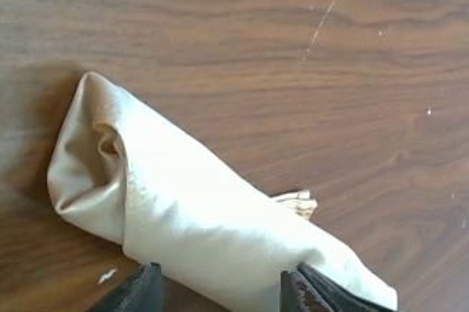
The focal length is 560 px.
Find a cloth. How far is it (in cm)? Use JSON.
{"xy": [131, 178], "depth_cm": 19.0}
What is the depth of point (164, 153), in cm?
20.1
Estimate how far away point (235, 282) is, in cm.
25.3
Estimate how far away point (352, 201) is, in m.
0.361
